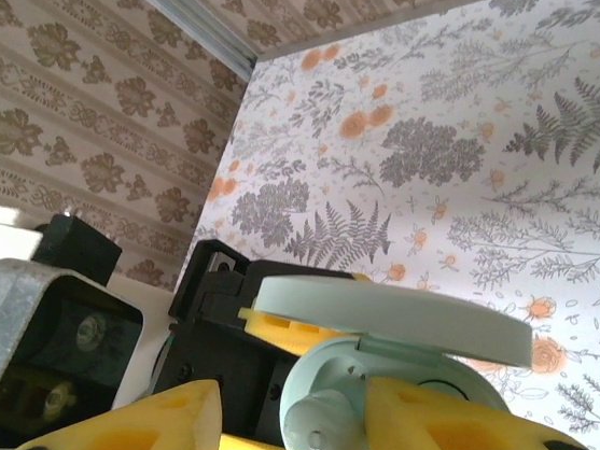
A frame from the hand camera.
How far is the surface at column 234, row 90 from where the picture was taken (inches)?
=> The distance between the lens and the surface at column 234, row 90 is 33.4 in.
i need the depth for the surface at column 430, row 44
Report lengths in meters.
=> Along the camera's viewing axis, the surface at column 430, row 44 is 0.536 m out.
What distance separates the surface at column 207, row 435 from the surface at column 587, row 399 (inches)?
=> The direct distance between the surface at column 207, row 435 and the surface at column 587, row 399 works out to 13.4 in.
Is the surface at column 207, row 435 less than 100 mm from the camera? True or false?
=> True
